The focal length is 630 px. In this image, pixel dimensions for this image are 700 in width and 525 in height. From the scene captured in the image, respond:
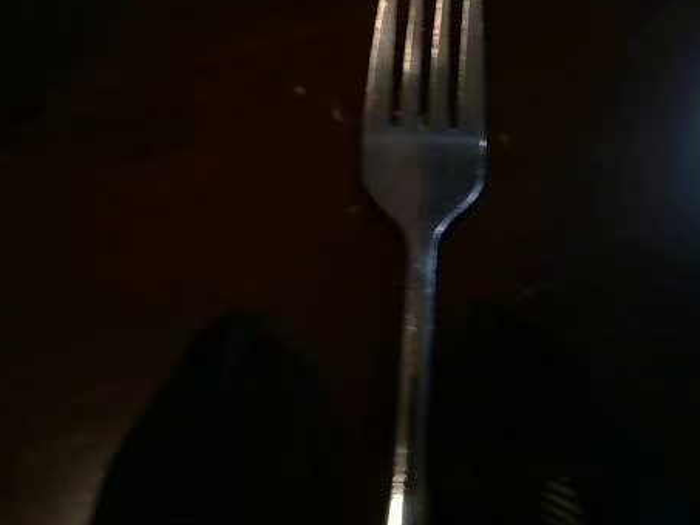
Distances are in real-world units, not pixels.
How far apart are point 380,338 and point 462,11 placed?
0.06 m

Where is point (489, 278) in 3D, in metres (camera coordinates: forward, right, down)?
(0.107, 0.023, 0.003)

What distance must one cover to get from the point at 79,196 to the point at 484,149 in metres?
0.07

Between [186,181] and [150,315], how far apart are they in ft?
0.08

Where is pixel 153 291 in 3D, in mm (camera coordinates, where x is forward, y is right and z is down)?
(106, -34, 5)

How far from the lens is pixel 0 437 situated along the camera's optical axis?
99 mm

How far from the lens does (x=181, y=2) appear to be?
0.12 metres

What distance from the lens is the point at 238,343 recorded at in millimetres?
94

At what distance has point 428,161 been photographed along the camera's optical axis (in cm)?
11.0

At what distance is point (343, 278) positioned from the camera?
0.347ft

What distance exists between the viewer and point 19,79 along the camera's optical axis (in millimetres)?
116

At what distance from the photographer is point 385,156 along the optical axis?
0.11 m

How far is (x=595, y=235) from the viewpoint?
0.360 ft

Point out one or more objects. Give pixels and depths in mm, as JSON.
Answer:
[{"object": "fork", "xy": [422, 193], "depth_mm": 109}]

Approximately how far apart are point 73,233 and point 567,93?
0.09 meters
